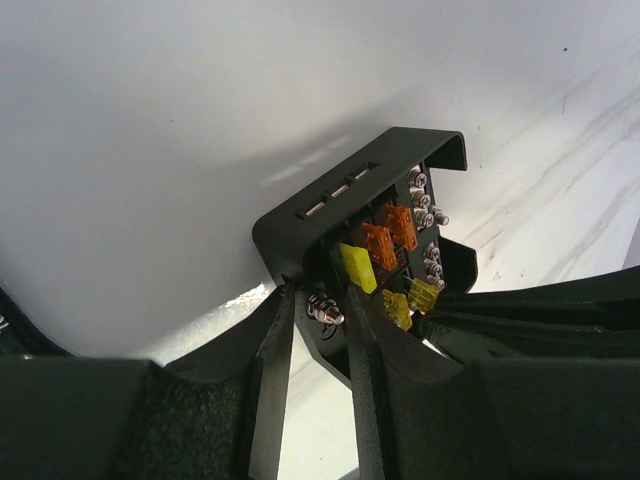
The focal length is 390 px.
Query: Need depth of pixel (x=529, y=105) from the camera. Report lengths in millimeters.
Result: 247 mm, roughly.
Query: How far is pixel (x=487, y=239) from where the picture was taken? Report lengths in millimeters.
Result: Pixel (x=487, y=239) sits about 265 mm away.
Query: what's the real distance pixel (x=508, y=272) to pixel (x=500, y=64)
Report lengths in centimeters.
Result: I'd say 16.0 cm.
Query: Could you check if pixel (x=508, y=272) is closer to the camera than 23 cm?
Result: No
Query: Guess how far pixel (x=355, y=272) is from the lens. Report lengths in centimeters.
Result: 14.3 cm, roughly.
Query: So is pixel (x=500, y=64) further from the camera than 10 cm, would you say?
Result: Yes
